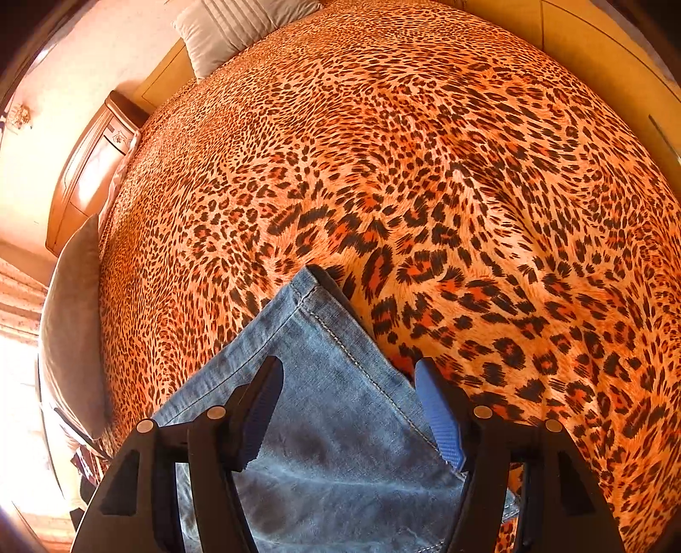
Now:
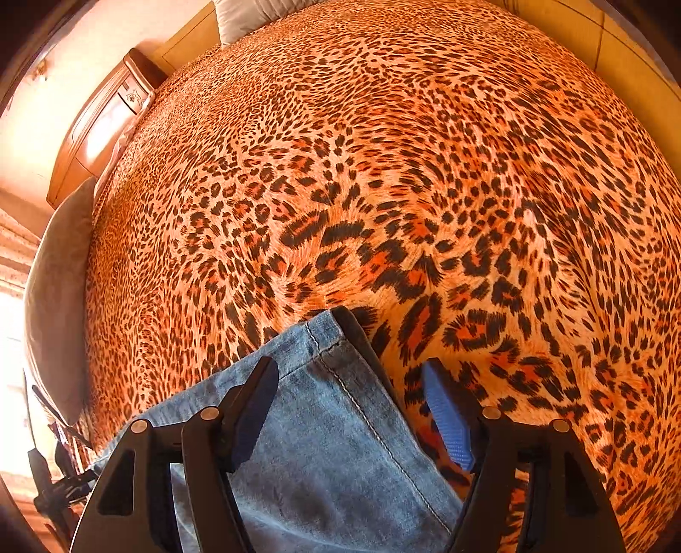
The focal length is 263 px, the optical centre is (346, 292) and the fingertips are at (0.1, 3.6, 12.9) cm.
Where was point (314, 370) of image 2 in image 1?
[300, 316]
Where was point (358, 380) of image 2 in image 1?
[333, 316]
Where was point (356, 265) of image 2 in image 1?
[325, 237]
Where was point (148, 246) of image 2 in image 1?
[158, 262]
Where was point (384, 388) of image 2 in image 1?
[354, 320]
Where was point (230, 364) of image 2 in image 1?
[236, 336]
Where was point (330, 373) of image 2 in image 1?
[312, 315]
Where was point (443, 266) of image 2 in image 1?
[389, 224]
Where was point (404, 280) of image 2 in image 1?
[361, 240]
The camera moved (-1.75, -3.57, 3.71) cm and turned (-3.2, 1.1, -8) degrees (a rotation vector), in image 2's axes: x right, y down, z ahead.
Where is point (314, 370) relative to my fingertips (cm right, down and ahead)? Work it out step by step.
Same point in image 1: (300, 316)
Lens distortion: small
Corrected for the turn = (300, 316) rotated by (3.2, -1.1, 8) degrees = (293, 294)
Shift in y = 294 - 370 = -76 px
Pixels from centre = 294 - 292 = 2 px
Depth = (focal length * move down - pixels from centre * move ahead) / shift = (263 * (-3.57) - 2 * 3.71) / (-76) = (-938.91 - 7.42) / (-76) = -946.33 / (-76) = 12.5 cm
Right of the camera: about -1.6 cm
Down from the camera: about 3.8 cm
From the fingertips = (right, down, depth) - fingertips = (-1.6, 3.8, 12.5) - (0.1, 3.6, 12.9) = (-1.7, 0.2, -0.4) cm
Is that point where the fingertips would close? yes
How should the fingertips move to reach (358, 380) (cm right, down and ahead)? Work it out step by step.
Same point in image 1: (333, 316)
Lens distortion: small
Corrected for the turn = (333, 316) rotated by (3.2, -1.1, 8) degrees = (326, 299)
Shift in y = 299 - 380 = -81 px
Pixels from centre = 299 - 292 = 7 px
Depth = (focal length * move down - pixels from centre * move ahead) / shift = (263 * (-3.57) - 7 * 3.71) / (-81) = (-938.91 - 25.97) / (-81) = -964.88 / (-81) = 11.9 cm
Right of the camera = (x - centre x) * depth / focal length = (358 - 346) * 11.9 / 263 = 0.5 cm
Down from the camera = (y - centre y) * depth / focal length = (380 - 292) * 11.9 / 263 = 4.0 cm
From the fingertips = (right, down, depth) - fingertips = (0.5, 4.0, 11.9) - (0.1, 3.6, 12.9) = (0.4, 0.4, -1.0) cm
Is that point where the fingertips would close? yes
